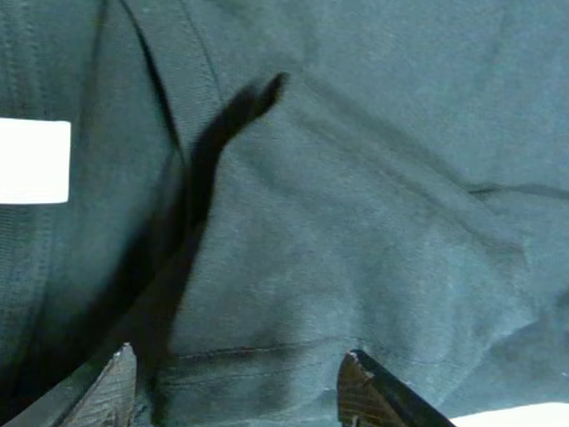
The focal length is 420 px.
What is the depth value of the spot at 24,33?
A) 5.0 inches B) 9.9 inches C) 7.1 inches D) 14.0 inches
A
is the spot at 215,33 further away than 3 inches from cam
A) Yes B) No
A
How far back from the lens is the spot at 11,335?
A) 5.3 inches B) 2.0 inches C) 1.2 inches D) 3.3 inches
A
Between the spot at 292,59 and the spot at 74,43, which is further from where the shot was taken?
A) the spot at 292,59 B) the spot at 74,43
A
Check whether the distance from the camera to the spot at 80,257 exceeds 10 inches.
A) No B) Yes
A
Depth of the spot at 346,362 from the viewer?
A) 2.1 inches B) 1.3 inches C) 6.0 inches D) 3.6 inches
D
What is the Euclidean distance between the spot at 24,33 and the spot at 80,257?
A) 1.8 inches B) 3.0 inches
B
